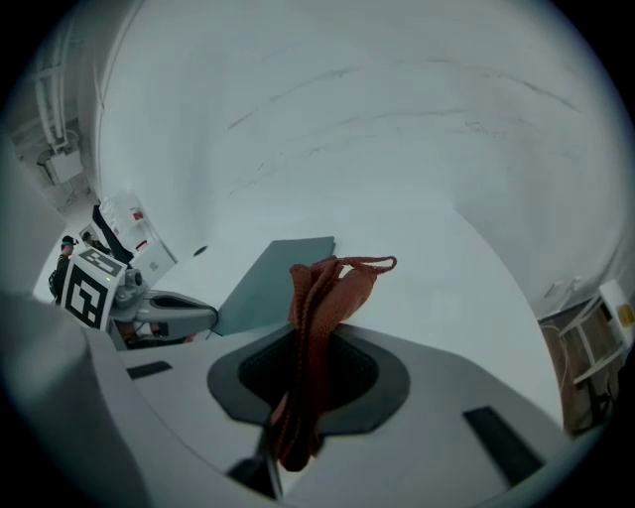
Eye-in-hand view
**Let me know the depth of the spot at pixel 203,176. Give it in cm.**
41 cm

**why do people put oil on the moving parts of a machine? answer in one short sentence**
oil cuts down friction, so the parts wear out more slowly.

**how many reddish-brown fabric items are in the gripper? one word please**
one

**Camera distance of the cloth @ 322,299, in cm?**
10 cm

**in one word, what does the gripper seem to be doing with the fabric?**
holding

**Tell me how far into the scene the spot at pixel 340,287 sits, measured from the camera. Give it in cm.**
10 cm

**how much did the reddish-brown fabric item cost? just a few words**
can't tell from the photo

